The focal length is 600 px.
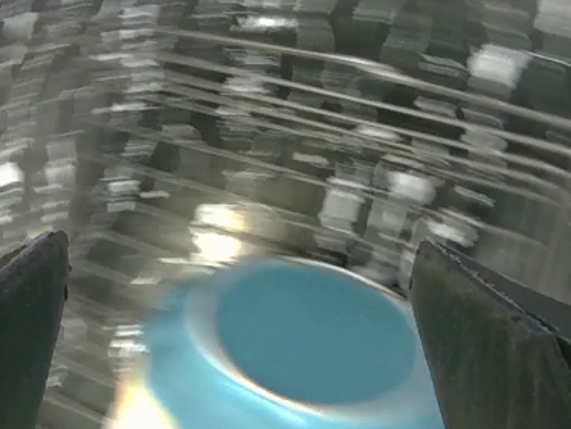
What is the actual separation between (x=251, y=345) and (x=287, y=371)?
0.03 metres

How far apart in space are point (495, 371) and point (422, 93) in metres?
0.38

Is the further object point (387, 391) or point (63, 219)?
point (63, 219)

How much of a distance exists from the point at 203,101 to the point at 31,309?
0.39 meters

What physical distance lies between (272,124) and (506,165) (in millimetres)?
180

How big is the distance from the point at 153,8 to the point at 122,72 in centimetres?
6.3

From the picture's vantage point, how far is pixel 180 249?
0.50m

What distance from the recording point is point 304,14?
484 mm

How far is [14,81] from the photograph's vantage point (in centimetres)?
54.2

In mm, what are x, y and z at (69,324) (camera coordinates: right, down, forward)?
(-190, 96, 518)

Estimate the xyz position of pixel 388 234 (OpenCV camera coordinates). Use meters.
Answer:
(0.077, 0.014, 0.463)

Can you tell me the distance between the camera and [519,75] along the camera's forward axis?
1.466 feet

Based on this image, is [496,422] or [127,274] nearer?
[496,422]

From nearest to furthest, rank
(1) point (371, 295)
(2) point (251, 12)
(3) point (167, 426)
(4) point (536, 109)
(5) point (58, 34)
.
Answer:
(3) point (167, 426)
(1) point (371, 295)
(4) point (536, 109)
(2) point (251, 12)
(5) point (58, 34)

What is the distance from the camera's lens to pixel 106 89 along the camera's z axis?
20.48 inches

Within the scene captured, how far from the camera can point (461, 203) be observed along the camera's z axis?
45.2 cm

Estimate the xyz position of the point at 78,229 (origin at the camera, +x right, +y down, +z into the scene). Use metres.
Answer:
(-0.184, 0.014, 0.520)

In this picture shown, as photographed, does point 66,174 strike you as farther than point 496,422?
Yes

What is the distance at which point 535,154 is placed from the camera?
0.44 metres

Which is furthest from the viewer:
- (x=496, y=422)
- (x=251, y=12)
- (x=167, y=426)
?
(x=251, y=12)

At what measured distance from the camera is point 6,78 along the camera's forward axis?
54.4 centimetres

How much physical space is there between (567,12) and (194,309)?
341mm

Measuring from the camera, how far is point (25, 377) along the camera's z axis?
0.12 meters
